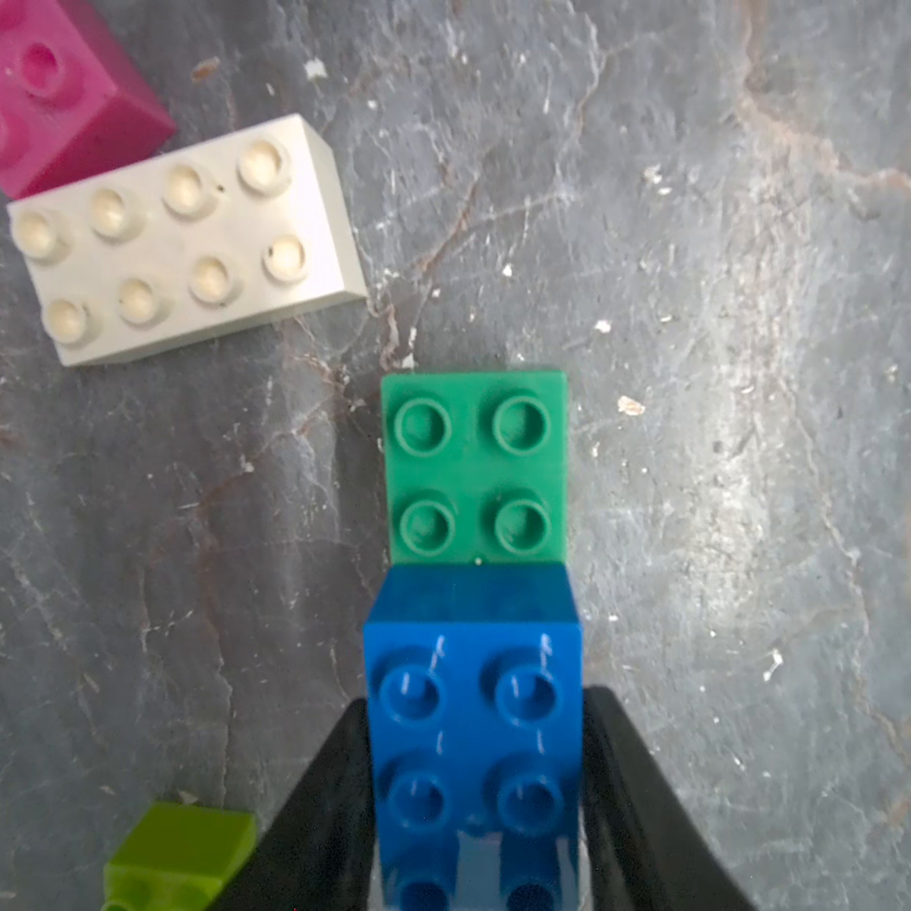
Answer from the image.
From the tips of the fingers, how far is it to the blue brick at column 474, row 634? 1.2 in.
